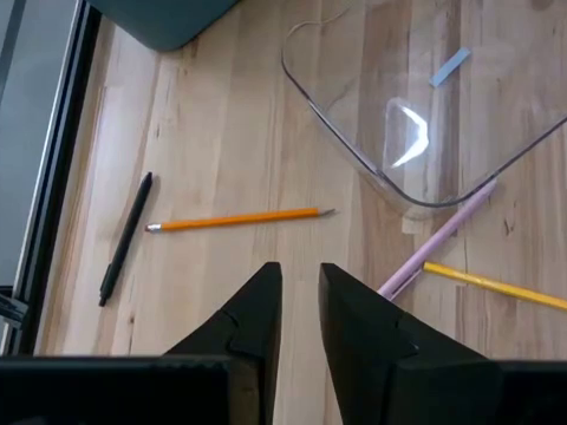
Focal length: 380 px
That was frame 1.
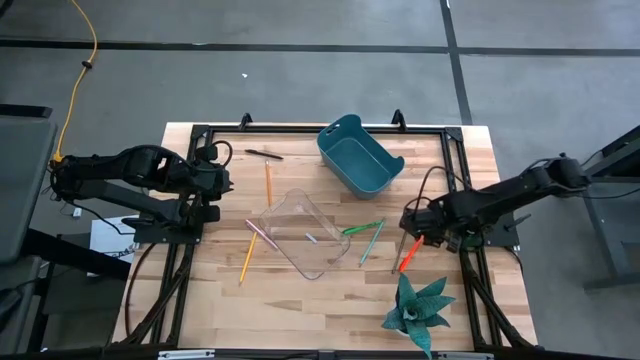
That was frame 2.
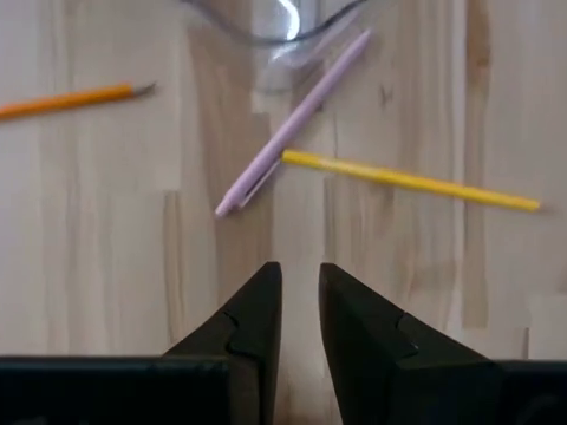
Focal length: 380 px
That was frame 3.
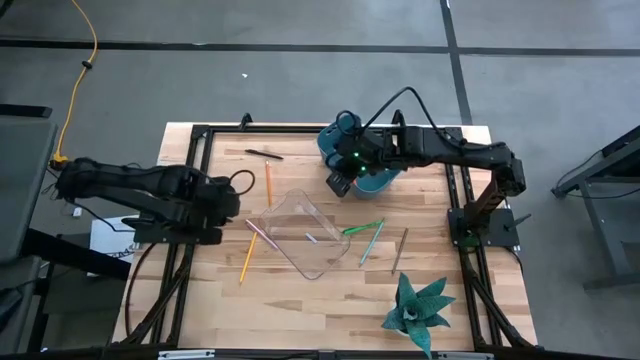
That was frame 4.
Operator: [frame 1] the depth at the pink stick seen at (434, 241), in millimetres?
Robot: 323
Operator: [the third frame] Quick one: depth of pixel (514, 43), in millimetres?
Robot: 242
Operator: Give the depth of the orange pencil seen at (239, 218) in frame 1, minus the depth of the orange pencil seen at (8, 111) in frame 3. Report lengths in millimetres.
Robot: 138
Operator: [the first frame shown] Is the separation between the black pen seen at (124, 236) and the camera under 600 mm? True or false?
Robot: true
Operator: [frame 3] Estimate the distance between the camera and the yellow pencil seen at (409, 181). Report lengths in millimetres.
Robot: 239
